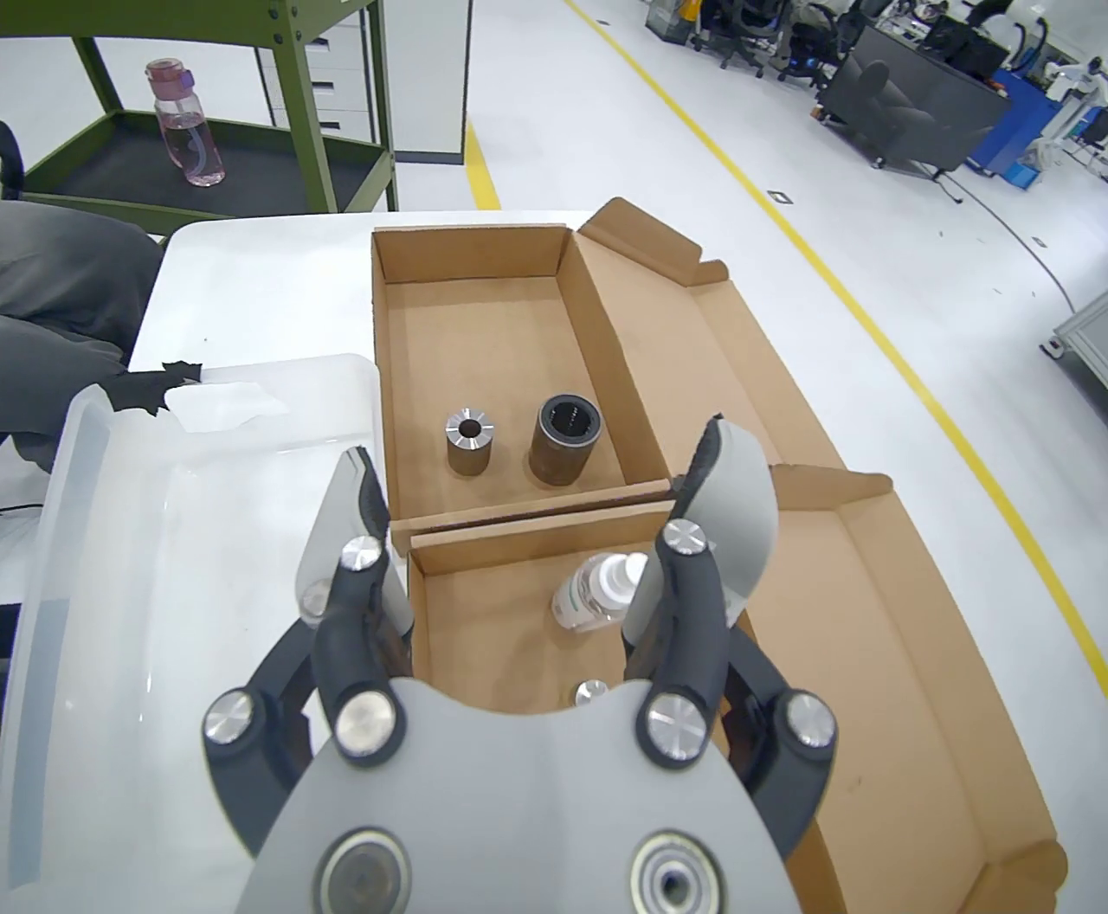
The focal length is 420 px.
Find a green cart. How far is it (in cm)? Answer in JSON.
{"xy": [298, 127], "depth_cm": 55.7}
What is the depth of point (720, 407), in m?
0.43
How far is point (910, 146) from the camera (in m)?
2.56
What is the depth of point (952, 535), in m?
1.17
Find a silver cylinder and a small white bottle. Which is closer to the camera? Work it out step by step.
Silver cylinder: at (470, 440), depth ≈ 32.9 cm
Small white bottle: at (599, 587), depth ≈ 22.5 cm
Compare the depths: 22.5 < 32.9
Answer: small white bottle
